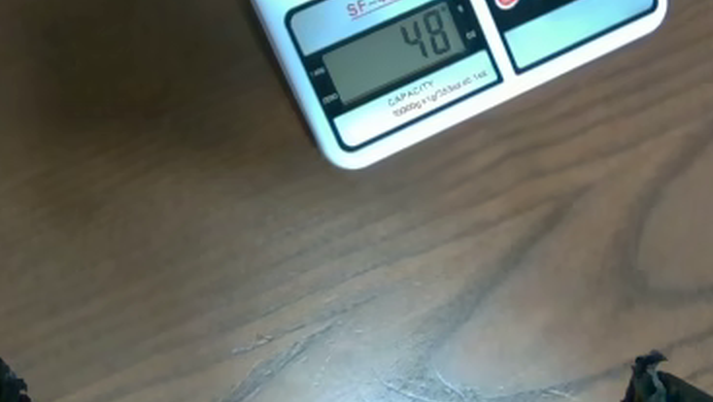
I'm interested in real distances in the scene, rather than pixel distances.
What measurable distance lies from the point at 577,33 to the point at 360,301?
13.3 centimetres

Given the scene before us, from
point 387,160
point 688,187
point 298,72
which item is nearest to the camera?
point 298,72

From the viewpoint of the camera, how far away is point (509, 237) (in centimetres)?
25.4

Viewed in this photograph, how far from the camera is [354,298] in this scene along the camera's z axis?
0.243 m

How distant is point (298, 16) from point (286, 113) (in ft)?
0.125

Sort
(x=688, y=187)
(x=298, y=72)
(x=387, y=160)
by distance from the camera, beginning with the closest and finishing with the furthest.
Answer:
1. (x=298, y=72)
2. (x=387, y=160)
3. (x=688, y=187)

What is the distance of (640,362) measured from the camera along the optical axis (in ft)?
0.814

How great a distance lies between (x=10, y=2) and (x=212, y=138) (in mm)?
90

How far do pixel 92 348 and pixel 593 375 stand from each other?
0.194 metres

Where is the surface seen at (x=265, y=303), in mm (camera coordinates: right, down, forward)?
(-35, 39, 237)

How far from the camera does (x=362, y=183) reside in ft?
0.803

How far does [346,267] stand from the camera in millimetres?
243

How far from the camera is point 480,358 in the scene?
250 mm

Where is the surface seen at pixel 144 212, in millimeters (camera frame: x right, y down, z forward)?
(-79, 4, 231)

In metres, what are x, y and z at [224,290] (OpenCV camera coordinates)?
(-0.050, 0.033, 0.235)

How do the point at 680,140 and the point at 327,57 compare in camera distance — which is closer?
the point at 327,57

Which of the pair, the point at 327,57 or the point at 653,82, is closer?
the point at 327,57

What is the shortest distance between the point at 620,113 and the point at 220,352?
7.35 inches

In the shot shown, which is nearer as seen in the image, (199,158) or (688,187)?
(199,158)

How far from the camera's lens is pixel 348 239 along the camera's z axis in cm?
24.3

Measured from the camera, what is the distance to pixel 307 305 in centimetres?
24.0

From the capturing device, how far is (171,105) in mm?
234

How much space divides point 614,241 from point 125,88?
0.202 m
